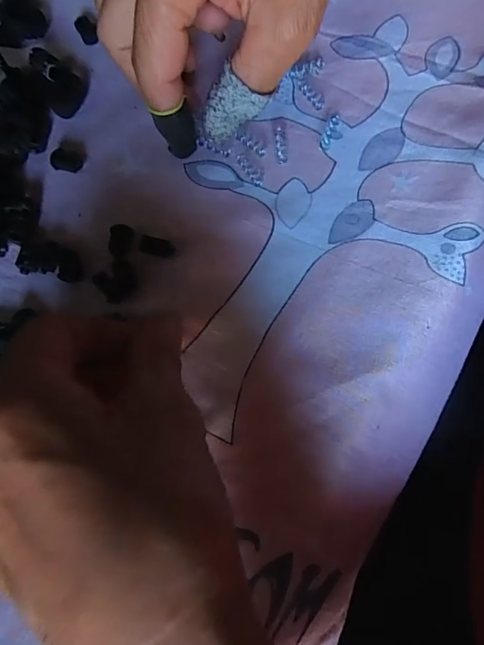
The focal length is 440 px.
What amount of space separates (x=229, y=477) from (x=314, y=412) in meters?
0.045

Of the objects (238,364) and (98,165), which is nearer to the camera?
(238,364)

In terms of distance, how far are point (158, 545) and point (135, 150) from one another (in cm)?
19.4

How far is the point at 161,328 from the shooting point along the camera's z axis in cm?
19.1

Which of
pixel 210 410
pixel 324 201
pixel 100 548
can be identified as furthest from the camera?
pixel 324 201

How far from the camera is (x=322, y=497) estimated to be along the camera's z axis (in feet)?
0.591

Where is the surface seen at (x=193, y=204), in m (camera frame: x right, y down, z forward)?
(-0.024, -0.059, 0.223)

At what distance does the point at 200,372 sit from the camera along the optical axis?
19.9 cm

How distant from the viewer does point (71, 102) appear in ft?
0.790

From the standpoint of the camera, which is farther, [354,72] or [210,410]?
[354,72]

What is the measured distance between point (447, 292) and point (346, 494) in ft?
0.333

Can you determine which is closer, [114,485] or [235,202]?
[114,485]

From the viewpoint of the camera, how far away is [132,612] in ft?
0.338

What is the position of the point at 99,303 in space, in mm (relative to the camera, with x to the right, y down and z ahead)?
(-66, -9, 210)

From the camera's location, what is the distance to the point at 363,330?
19.8cm

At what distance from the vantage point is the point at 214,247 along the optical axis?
215mm

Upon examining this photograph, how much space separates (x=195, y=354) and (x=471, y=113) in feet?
0.610

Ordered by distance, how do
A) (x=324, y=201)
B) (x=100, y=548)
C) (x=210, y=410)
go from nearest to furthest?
1. (x=100, y=548)
2. (x=210, y=410)
3. (x=324, y=201)

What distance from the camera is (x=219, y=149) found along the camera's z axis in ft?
0.750

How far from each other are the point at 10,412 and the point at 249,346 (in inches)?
4.01

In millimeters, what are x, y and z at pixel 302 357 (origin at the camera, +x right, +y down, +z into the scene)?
(27, 16, 196)

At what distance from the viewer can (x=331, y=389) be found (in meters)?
0.191

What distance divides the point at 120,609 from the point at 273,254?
153 mm
